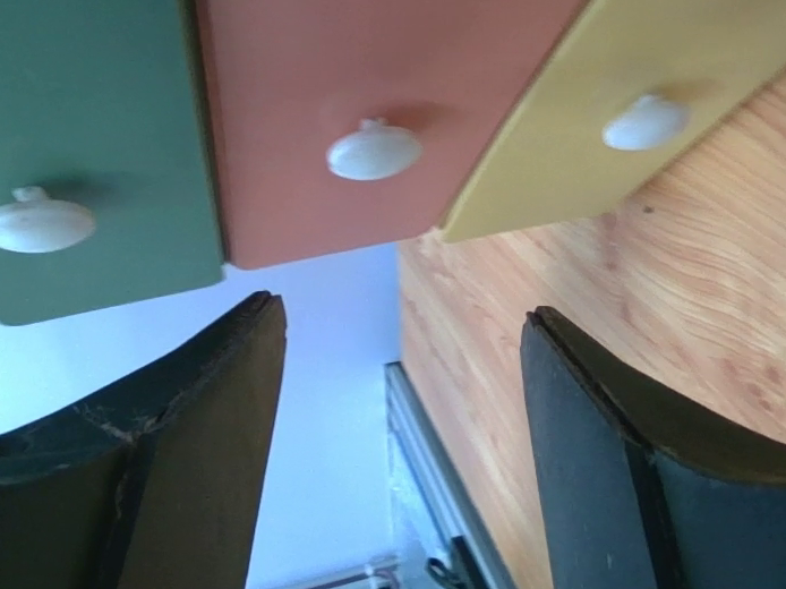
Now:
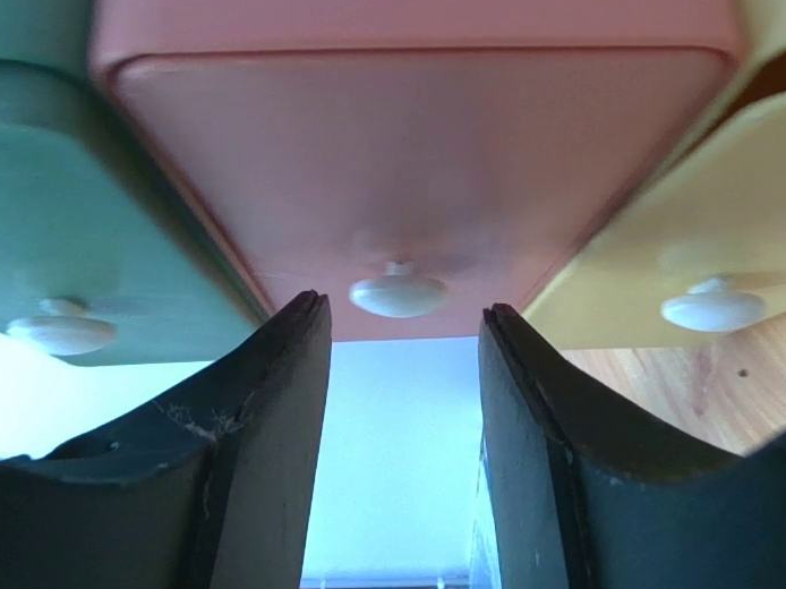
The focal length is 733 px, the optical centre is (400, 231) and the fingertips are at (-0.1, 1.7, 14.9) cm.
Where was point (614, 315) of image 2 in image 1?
[552, 167]
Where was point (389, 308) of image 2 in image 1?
[364, 168]
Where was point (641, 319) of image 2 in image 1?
[574, 171]
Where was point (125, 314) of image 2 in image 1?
[104, 202]
